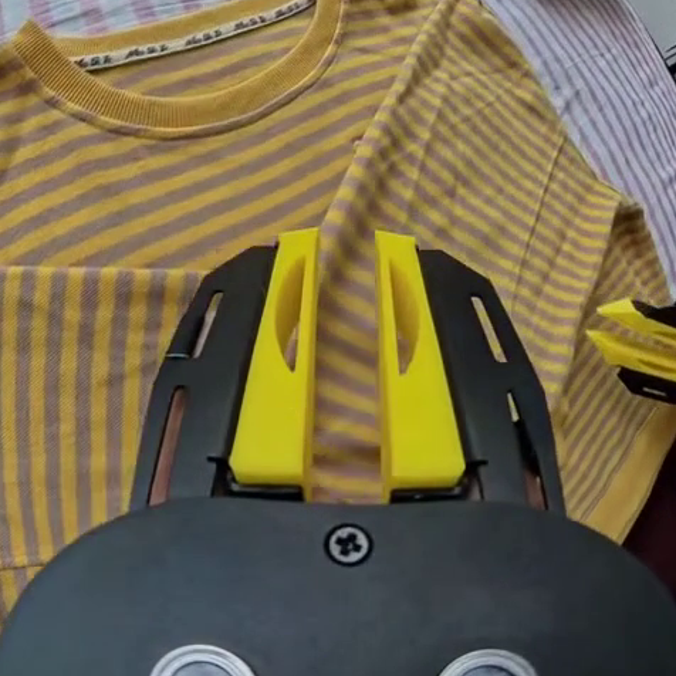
1. How much distance separates the camera from pixel (3, 128) (cm)? A rough figure will do.
16 cm
2. How much distance separates the camera from pixel (257, 10) (cm)? A rough figure will do.
23 cm
3. How much distance separates the camera from pixel (543, 240) (cm)? A rough figure will do.
32 cm
